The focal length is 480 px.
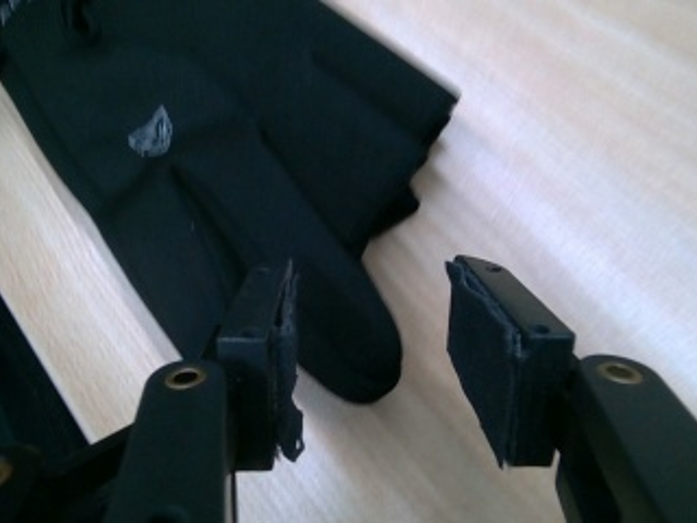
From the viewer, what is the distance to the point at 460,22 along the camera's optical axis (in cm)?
16.4

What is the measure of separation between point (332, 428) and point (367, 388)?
1.6 centimetres

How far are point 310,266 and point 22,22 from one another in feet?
0.46

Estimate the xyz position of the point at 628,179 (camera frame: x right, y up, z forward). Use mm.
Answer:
(83, 24, 142)

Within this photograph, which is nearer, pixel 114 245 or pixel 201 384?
pixel 201 384

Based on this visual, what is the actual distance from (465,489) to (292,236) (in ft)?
0.26

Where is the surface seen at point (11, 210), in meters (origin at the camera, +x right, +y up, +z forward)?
(-0.120, 0.018, 0.164)

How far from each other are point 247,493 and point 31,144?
146mm

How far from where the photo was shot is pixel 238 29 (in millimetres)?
150

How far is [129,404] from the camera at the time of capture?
0.14 m

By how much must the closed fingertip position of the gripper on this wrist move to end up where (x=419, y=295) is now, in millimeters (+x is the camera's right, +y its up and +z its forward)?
(15, -3, 26)

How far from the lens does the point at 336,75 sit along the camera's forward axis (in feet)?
0.47

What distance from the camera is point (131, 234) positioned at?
0.457ft

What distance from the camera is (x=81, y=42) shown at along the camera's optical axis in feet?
0.50

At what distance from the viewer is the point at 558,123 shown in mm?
150

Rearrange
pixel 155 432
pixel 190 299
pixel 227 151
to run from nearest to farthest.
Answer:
pixel 155 432 < pixel 190 299 < pixel 227 151

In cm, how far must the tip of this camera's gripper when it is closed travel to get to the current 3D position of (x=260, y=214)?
3.3

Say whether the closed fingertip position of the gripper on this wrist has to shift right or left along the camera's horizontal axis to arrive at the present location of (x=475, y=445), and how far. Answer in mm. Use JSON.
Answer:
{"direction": "right", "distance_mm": 28}

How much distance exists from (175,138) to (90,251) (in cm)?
5.1

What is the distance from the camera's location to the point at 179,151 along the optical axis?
0.14 metres

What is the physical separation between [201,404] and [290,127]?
99 millimetres

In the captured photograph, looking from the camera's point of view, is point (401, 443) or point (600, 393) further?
point (401, 443)

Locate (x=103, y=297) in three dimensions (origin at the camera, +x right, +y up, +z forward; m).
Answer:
(-0.079, -0.012, 0.150)

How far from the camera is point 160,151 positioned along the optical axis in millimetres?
139

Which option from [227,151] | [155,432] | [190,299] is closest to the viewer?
[155,432]

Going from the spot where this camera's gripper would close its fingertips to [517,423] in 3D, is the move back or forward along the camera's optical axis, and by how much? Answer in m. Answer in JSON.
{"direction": "back", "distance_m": 0.040}

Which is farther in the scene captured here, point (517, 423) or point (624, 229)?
point (624, 229)
